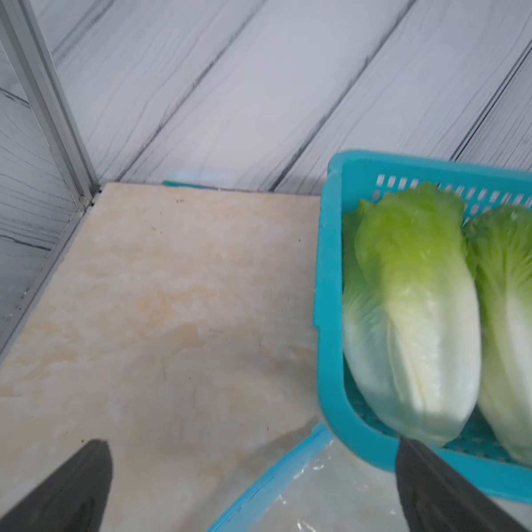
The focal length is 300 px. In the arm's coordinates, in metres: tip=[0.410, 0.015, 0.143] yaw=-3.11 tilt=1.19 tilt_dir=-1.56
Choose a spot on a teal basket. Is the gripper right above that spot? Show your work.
Teal basket: at (365, 174)
Where the gripper would land: (238, 508)
Offset right in the image ≈ 0.116 m
Offset up in the image ≈ 0.231 m
Image right, in the arm's axes = (cos(yaw), sin(yaw)) = (cos(-3.11), sin(-3.11)) = (-1.000, -0.032)
Image up, in the arm's axes = (-sin(yaw), cos(yaw)) = (0.032, -1.000)
Move = offset right · image right + offset up · image up = 0.116 · (-1.000, -0.032) + 0.231 · (0.032, -1.000) = (-0.109, -0.235) m
Target = tip + move = (0.410, 0.015) + (-0.109, -0.235) = (0.301, -0.220) m
Length of the move = √((-0.109)² + (-0.235)²) = 0.259 m
Lined up (within 0.02 m)? 0.259 ≥ 0.02, so no
